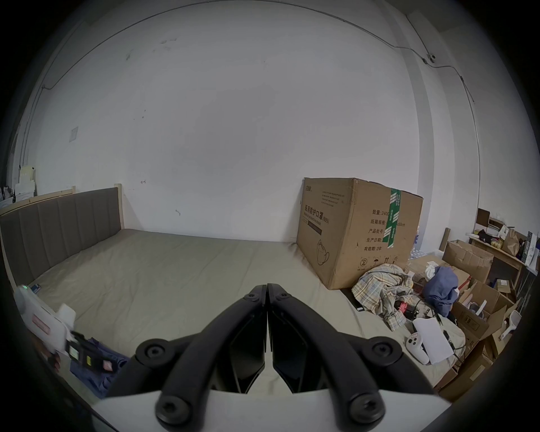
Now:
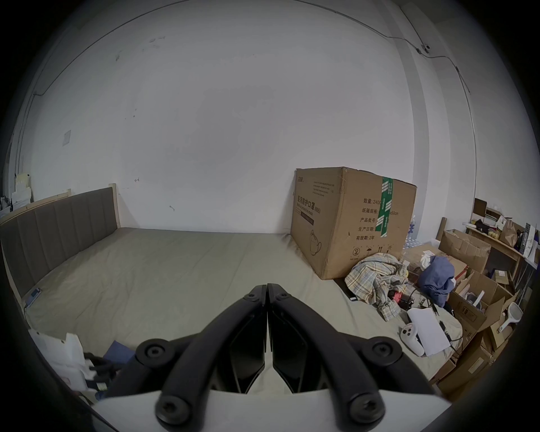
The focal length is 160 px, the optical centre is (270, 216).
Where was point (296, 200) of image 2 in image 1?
[303, 209]
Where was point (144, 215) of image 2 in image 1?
[149, 217]
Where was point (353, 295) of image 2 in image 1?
[360, 306]
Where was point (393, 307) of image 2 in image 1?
[399, 317]
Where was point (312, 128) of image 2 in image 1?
[321, 137]
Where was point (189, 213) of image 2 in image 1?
[195, 218]
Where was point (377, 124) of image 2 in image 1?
[383, 135]
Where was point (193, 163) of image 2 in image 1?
[201, 168]
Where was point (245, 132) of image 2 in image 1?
[254, 139]
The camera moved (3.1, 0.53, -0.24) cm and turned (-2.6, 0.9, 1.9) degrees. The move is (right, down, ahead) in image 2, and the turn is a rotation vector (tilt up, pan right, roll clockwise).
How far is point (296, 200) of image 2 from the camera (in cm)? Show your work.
Same point in image 1: (303, 209)
Lens distortion: small
With the camera's turn undone = (303, 209) rotated by (2.6, -0.9, -1.9) degrees = (300, 201)
Disparity in x = 300 - 296 = 4 px, too small to triangulate
Depth ~ 113.7 cm
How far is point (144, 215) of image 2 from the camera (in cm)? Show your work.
Same point in image 1: (149, 217)
Lens distortion: too large to triangulate
Depth ~ 104.7 cm
